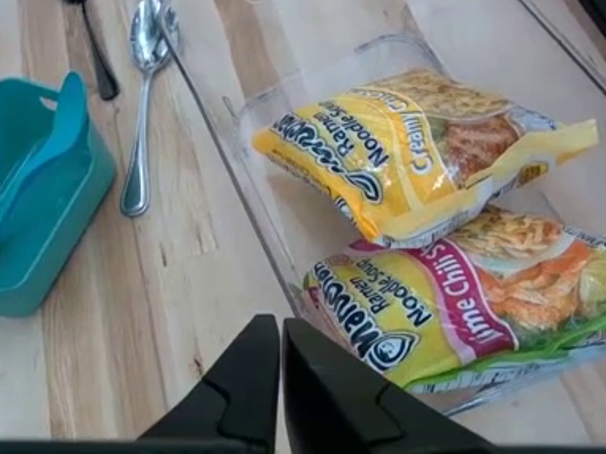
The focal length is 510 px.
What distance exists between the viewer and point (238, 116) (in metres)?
0.369

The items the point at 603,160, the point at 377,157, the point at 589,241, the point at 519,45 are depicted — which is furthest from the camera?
the point at 519,45

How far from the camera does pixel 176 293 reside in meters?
0.322

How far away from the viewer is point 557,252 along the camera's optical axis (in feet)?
0.710

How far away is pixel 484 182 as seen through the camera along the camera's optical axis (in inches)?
9.37

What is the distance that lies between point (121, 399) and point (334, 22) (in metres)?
0.302

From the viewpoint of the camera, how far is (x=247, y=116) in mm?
368

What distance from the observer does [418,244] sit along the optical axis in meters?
0.240

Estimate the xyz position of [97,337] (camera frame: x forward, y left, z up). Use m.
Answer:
(0.316, 0.134, -0.072)

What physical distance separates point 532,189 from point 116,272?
0.863 ft

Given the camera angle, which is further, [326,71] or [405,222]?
[326,71]

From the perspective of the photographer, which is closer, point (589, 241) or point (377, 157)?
point (589, 241)

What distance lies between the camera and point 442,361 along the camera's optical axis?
188 millimetres

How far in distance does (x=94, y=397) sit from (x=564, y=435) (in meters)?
0.260

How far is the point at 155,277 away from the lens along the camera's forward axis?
0.328 meters

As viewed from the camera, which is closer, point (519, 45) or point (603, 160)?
point (603, 160)

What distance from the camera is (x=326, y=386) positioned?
7.2 cm

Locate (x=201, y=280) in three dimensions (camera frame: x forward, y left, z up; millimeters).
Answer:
(323, 65, -35)

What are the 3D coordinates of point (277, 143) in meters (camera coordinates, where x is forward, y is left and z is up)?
(0.288, 0.015, 0.046)

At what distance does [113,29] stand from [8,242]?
19.9cm

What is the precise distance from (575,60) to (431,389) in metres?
0.263

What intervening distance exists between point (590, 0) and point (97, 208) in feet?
1.167

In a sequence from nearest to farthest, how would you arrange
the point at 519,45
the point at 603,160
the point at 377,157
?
the point at 377,157 → the point at 603,160 → the point at 519,45
